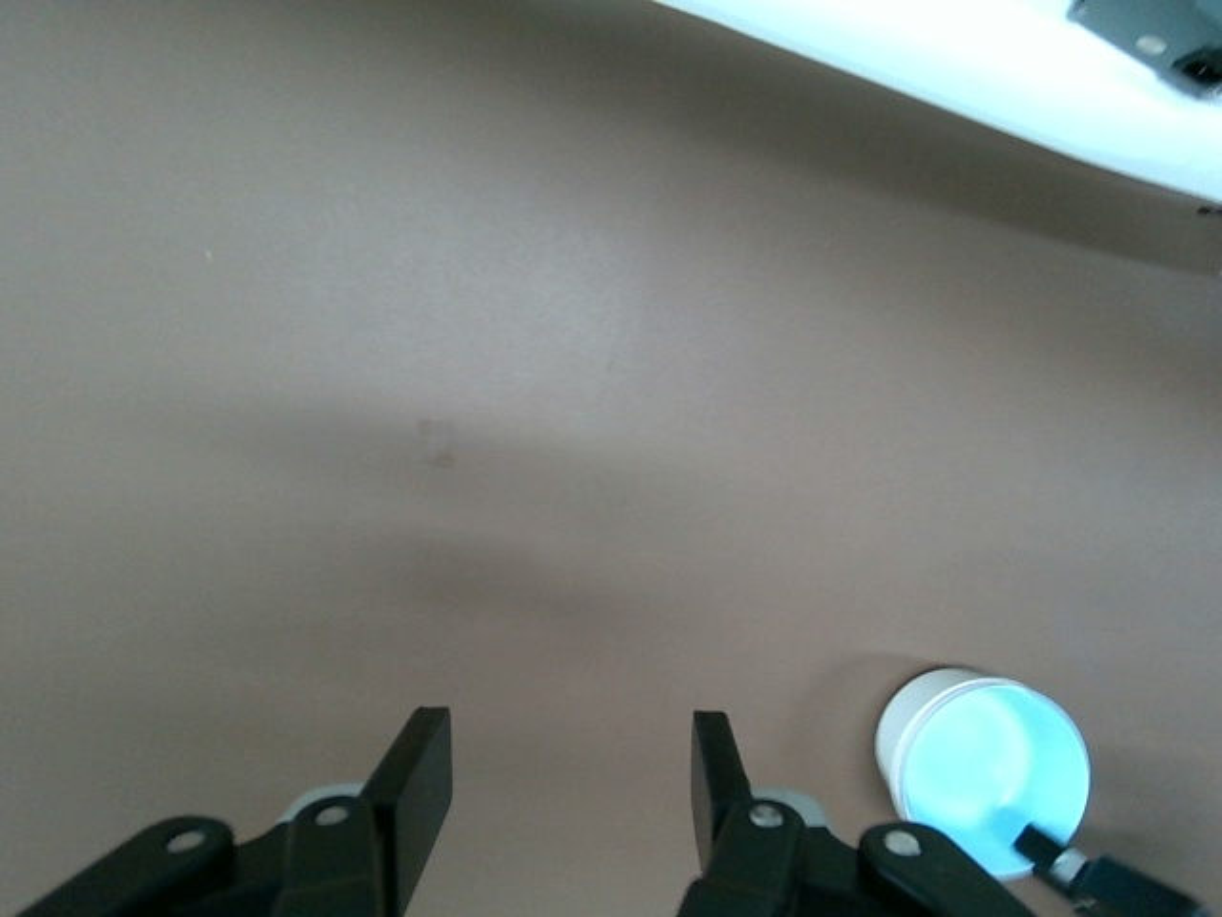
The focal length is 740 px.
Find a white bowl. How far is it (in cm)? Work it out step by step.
Position in the image: (982, 759)
Edges: (888, 703), (1079, 823)
Span in the image = √((1079 − 888)² + (823 − 703)²) = 226 px
Physical span ≈ 14.7 cm
Depth = focal length × physical span ÷ span in the image = 740 × 14.7 ÷ 226 = 48.1 cm
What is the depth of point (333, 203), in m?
0.413
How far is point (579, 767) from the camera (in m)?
0.492
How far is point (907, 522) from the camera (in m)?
0.499
